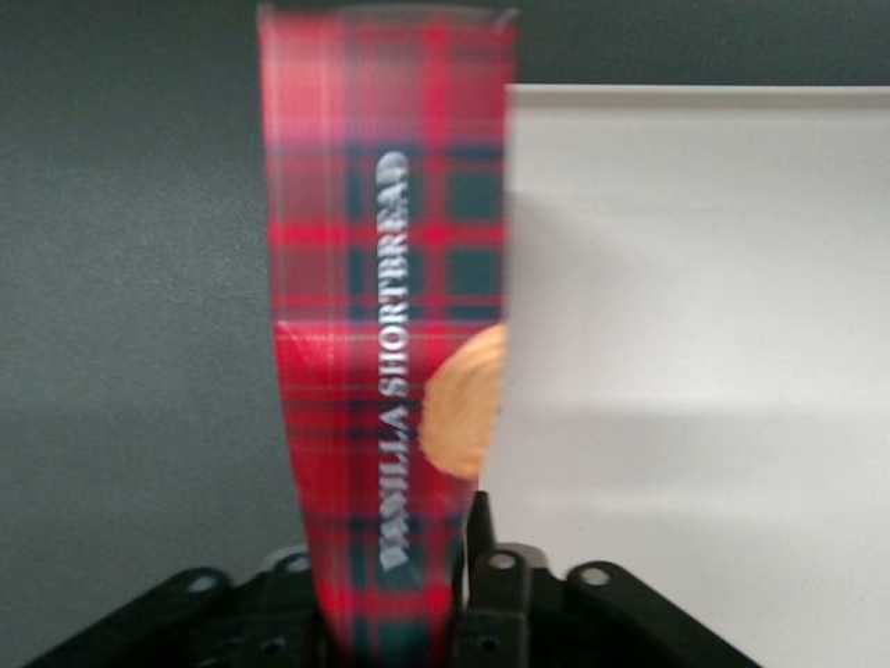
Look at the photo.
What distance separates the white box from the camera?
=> About 22.7 cm.
